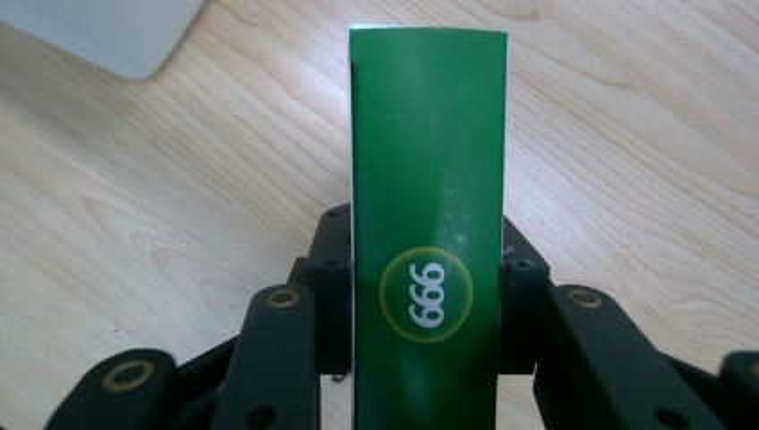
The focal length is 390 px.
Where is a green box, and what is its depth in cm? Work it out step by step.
Pixel: (428, 72)
Endpoints: (353, 228), (500, 228)
Apparent span = 500 − 353 = 147 px
Real span ≈ 2.8 cm
Distance = focal length × real span / apparent span = 390 × 2.8 / 147 = 7.4 cm
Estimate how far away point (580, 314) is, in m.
0.070
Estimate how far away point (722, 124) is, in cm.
21.5
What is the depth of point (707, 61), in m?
0.214
